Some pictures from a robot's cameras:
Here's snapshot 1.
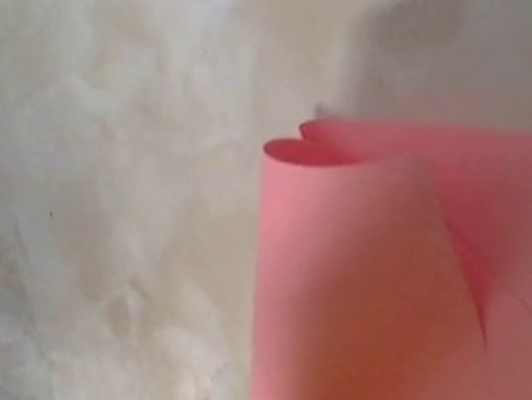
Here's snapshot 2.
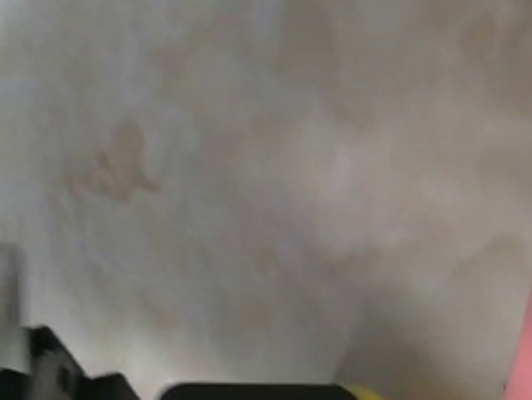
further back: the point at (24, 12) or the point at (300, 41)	point at (24, 12)
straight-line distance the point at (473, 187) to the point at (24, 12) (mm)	228
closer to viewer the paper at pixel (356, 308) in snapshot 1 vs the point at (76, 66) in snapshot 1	paper at pixel (356, 308) in snapshot 1
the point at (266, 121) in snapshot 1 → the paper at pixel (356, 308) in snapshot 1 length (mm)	23
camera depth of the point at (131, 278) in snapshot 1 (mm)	123
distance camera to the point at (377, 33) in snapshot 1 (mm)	71
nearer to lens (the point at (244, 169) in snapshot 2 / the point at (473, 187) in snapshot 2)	point at (473, 187) in snapshot 2
